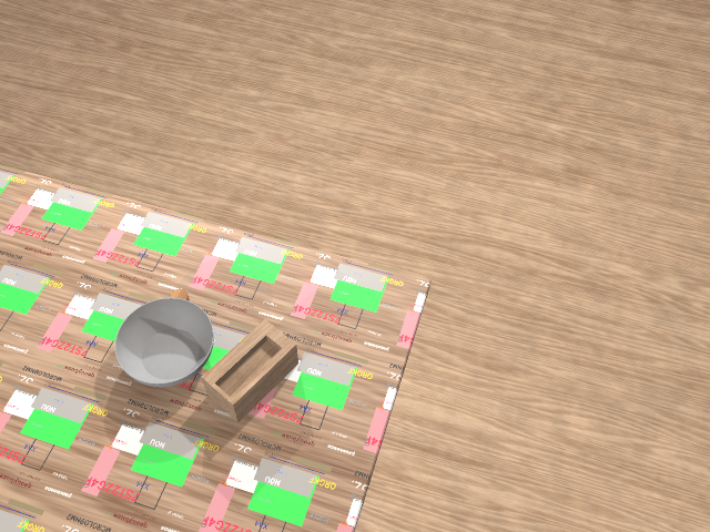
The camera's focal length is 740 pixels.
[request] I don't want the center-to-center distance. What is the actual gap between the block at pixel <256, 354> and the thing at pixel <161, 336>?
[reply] 19 mm
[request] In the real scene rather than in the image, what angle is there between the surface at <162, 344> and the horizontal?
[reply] 0 deg
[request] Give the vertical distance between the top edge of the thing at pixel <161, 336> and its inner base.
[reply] 45 mm
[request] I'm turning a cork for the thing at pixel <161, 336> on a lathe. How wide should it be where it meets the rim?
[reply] 139 mm
